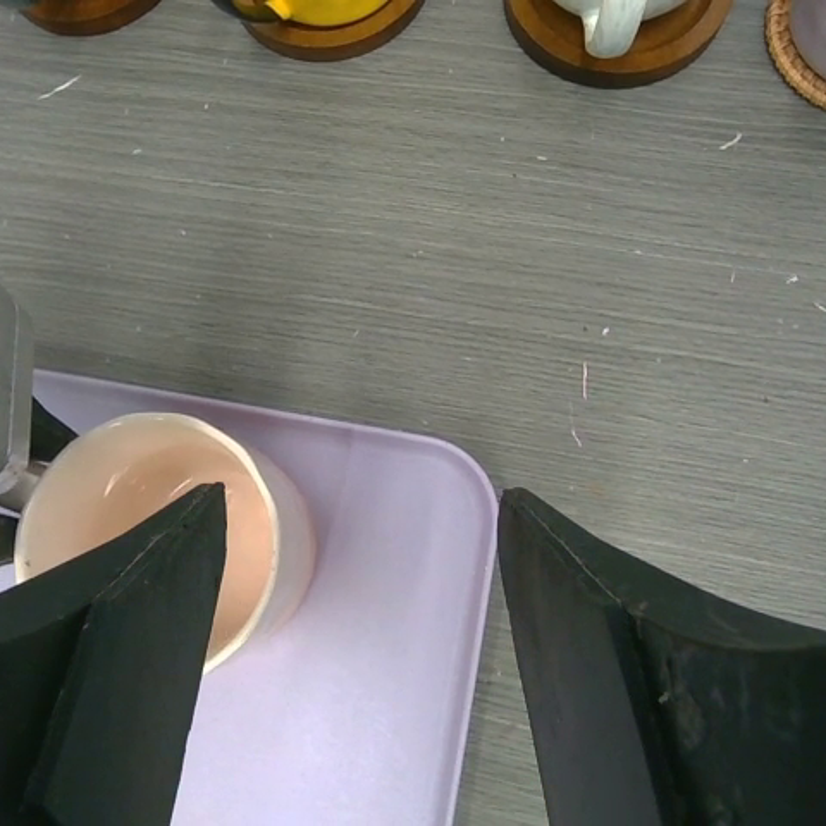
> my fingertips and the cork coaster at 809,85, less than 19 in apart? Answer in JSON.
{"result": true}
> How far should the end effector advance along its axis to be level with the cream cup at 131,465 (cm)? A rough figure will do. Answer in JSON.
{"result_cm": 7}
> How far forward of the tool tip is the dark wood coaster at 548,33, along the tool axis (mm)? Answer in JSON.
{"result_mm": 266}
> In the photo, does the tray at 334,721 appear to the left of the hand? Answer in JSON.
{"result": true}
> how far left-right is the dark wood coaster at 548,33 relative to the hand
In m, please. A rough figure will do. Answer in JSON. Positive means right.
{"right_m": 0.09}
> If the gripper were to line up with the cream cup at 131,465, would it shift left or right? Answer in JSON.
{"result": "left"}
